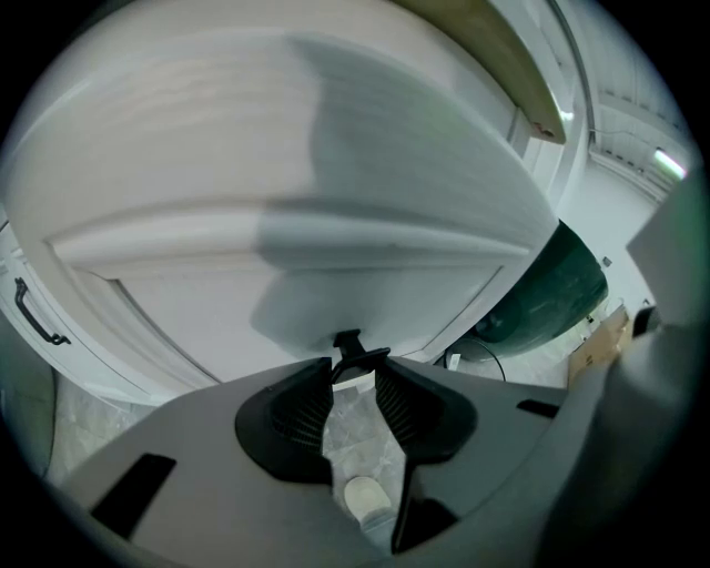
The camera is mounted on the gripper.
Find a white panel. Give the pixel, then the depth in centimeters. (277, 298), 7.4 centimetres
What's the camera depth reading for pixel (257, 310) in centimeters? 7.5
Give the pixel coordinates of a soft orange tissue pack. soft orange tissue pack not visible
